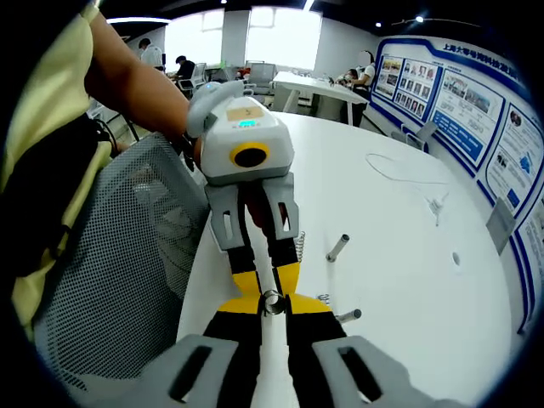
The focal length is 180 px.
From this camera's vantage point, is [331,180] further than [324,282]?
Yes

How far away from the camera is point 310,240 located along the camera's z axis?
0.29 meters

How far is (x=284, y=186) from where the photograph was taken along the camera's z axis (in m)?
0.17

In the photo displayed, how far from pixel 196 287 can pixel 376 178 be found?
499mm

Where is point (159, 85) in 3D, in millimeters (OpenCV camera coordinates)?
(-171, -184, 175)

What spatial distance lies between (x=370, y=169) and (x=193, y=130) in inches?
19.52

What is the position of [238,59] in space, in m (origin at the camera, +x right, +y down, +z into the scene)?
(-0.864, -3.537, 3.057)

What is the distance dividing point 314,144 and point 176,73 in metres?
3.56

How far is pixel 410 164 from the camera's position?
57.1 cm

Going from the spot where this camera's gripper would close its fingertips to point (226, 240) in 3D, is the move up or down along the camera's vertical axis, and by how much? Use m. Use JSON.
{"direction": "up", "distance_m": 0.036}

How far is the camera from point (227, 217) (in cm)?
15.8

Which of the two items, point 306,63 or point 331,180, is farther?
point 306,63

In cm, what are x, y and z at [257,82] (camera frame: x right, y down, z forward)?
(-31.7, -225.2, 256.0)

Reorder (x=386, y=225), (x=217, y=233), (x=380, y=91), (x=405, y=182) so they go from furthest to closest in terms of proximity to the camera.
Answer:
(x=380, y=91) → (x=405, y=182) → (x=386, y=225) → (x=217, y=233)

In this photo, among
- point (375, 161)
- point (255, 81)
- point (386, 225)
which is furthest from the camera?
point (255, 81)

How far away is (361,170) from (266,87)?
293.7 cm

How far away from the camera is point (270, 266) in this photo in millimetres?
249

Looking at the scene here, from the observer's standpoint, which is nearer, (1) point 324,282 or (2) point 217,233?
(2) point 217,233

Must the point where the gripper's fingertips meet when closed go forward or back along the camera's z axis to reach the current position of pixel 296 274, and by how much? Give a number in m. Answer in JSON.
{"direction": "forward", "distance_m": 0.024}

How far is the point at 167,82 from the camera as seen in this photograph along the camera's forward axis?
0.18 m

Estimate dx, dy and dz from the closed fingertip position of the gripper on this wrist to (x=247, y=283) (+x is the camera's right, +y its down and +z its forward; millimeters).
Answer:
(-27, 1, 18)

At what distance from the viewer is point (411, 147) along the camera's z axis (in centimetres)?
73.7

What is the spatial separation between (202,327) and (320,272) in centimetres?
18.2

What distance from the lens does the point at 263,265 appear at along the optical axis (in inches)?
9.80

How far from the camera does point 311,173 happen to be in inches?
16.18

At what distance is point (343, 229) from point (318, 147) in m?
0.30

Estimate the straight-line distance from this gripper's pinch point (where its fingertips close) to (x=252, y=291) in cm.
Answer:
3.0
